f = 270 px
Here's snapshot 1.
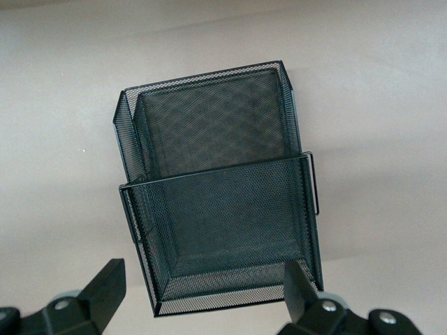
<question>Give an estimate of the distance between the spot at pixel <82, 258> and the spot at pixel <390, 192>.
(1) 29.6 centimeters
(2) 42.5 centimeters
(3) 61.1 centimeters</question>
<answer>3</answer>
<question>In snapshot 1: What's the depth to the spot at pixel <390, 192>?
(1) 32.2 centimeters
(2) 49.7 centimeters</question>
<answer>2</answer>
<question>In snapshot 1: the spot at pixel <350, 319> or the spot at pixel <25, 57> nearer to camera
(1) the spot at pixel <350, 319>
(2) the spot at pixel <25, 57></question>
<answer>1</answer>
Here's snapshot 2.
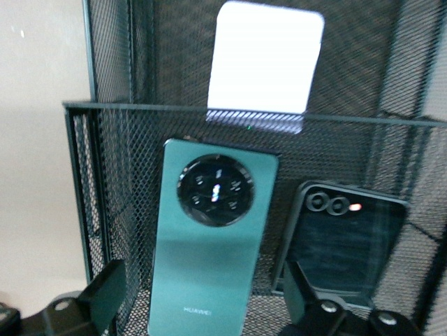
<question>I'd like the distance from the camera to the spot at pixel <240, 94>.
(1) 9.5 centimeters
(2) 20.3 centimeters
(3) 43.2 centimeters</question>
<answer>2</answer>
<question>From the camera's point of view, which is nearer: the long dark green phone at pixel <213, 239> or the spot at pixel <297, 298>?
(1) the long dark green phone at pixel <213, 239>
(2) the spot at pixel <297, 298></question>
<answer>2</answer>
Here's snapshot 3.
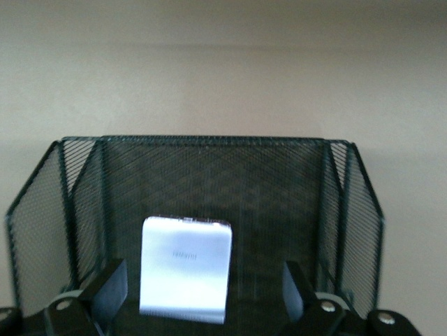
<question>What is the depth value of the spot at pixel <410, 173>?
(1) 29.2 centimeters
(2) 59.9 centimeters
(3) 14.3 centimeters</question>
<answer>1</answer>
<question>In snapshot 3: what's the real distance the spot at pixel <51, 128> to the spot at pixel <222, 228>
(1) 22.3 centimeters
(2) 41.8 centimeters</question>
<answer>1</answer>
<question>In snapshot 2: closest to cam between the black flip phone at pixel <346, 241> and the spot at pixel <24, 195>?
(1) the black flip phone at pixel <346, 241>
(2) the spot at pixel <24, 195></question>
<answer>1</answer>
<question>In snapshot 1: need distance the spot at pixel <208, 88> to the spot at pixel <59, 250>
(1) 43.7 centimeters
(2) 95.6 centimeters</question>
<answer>1</answer>
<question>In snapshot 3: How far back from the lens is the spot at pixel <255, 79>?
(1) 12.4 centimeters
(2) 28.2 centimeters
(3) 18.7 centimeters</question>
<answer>2</answer>
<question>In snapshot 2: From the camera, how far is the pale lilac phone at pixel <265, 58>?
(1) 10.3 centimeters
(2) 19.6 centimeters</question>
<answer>2</answer>
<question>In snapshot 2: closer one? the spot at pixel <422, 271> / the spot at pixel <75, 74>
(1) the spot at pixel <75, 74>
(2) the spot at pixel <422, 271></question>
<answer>2</answer>
